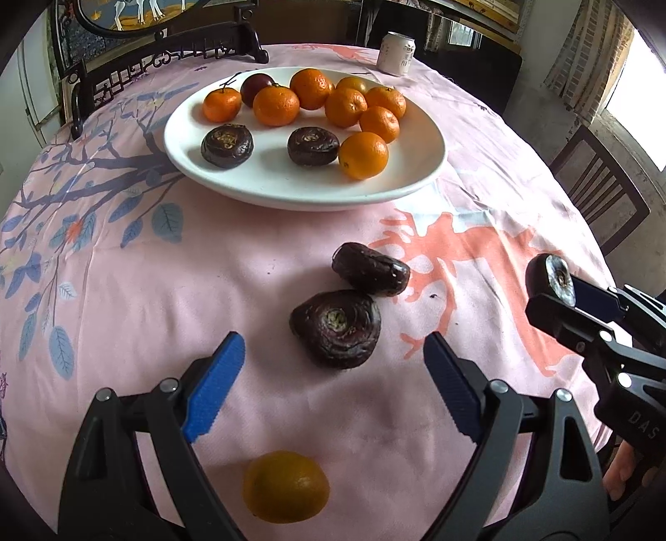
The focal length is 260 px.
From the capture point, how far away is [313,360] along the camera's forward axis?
0.409 feet

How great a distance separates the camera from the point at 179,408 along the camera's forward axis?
6.3 cm

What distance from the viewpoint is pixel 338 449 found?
10.2 centimetres

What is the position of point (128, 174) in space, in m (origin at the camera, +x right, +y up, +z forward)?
(-0.194, 0.085, 0.174)

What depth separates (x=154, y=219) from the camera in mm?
153

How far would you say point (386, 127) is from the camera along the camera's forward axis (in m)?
0.199

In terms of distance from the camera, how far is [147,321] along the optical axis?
0.118 metres

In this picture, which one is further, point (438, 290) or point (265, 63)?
point (265, 63)

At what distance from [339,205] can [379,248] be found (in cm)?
4.4

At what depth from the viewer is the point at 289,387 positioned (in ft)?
0.379

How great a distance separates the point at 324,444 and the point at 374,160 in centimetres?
17.8

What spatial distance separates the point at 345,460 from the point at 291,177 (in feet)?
0.603

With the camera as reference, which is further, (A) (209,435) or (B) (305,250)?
(B) (305,250)

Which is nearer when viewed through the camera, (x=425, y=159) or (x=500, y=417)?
(x=500, y=417)

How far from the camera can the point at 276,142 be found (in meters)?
0.201

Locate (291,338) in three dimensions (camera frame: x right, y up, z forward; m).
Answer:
(-0.022, -0.039, 0.128)

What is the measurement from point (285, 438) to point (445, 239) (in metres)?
0.168

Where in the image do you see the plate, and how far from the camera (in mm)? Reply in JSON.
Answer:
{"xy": [399, 175], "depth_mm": 195}
